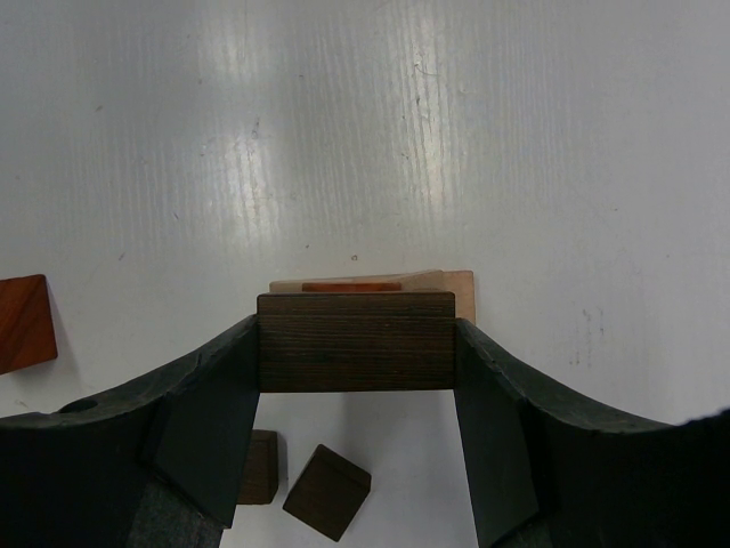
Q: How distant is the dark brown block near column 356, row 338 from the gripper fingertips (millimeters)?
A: about 14 mm
